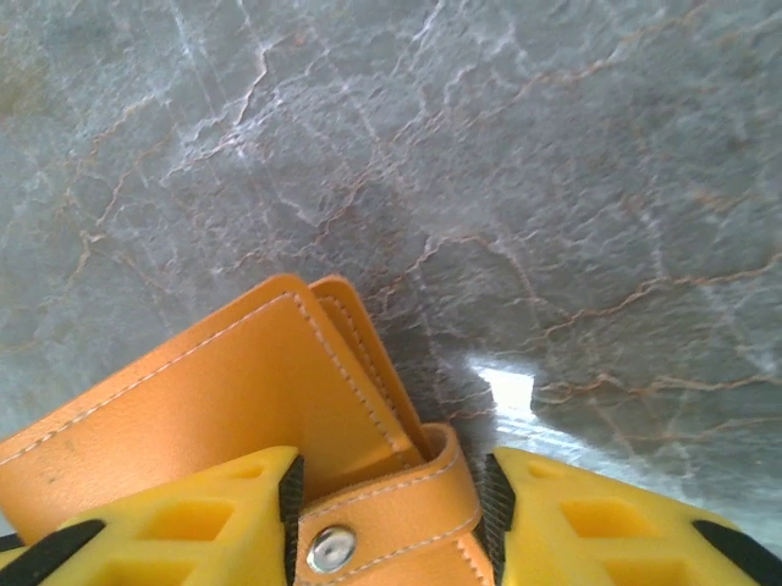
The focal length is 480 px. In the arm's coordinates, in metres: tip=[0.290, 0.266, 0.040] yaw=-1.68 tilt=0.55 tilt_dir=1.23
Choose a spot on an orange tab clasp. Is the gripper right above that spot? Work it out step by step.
Orange tab clasp: pixel (391, 525)
Where the gripper would land: (397, 468)
Gap right in the picture: about 0.002 m
Gap up in the picture: about -0.009 m
Picture right, in the arm's axes = (cos(yaw), sin(yaw)) = (cos(-1.68), sin(-1.68)) = (-0.109, -0.994)
Picture up, in the arm's axes = (-sin(yaw), cos(yaw)) = (0.994, -0.109)
Move = gap right * picture right + gap up * picture up = 0.002 * (-0.109, -0.994) + (-0.009) * (0.994, -0.109) = (-0.009, -0.001) m
Goal = tip + move = (0.290, 0.266) + (-0.009, -0.001) = (0.281, 0.265) m
Distance to move = sqrt((-0.009)^2 + (-0.001)^2) = 0.009 m
Lined up (within 0.02 m)? 0.009 < 0.02, so yes
